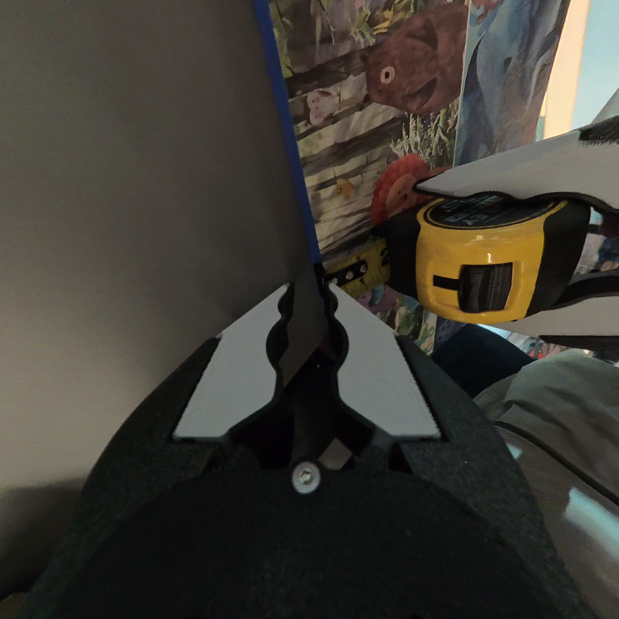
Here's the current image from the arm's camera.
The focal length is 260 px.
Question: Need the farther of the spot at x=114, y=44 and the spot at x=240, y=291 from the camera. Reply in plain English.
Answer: Of the spot at x=114, y=44 and the spot at x=240, y=291, the more remote from the camera is the spot at x=240, y=291.

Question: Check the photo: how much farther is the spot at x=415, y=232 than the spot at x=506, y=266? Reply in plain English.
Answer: The distance from the camera to the spot at x=415, y=232 minus the distance to the spot at x=506, y=266 comes out to 0.027m.

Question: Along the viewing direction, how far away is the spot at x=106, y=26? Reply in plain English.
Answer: The spot at x=106, y=26 is at a depth of 0.078m.

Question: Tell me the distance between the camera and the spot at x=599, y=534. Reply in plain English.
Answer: Along the camera's viewing axis, the spot at x=599, y=534 is 0.199m out.

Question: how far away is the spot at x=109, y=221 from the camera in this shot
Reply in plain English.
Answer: The spot at x=109, y=221 appears at a camera distance of 0.098m.

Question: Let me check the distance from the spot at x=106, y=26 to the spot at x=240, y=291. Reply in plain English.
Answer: The straight-line distance between the spot at x=106, y=26 and the spot at x=240, y=291 is 0.101m.

